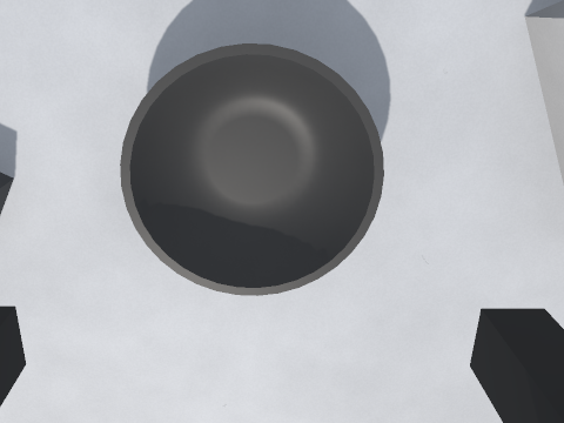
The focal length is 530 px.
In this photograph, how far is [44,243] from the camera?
0.197 metres

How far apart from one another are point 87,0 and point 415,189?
12.9 cm

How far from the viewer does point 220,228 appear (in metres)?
0.190

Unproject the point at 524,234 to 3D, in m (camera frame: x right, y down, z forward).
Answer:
(0.091, 0.009, 0.206)

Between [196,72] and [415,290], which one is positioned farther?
[415,290]

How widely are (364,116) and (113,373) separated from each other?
14.8cm

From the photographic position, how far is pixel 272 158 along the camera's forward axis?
186 mm

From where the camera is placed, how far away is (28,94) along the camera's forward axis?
177mm

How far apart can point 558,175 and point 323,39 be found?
0.099m

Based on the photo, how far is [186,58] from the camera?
0.577ft

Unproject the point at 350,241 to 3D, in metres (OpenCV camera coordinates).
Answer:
(0.022, 0.010, 0.175)

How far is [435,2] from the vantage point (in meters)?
0.174

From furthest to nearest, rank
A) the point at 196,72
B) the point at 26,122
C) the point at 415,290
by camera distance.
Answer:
the point at 415,290 > the point at 26,122 > the point at 196,72

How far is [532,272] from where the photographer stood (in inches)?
8.34

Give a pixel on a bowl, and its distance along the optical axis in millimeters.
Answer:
(252,169), 187 millimeters

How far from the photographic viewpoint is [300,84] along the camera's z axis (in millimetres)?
168

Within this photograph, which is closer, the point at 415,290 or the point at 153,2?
the point at 153,2

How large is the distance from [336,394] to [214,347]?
2.23 inches
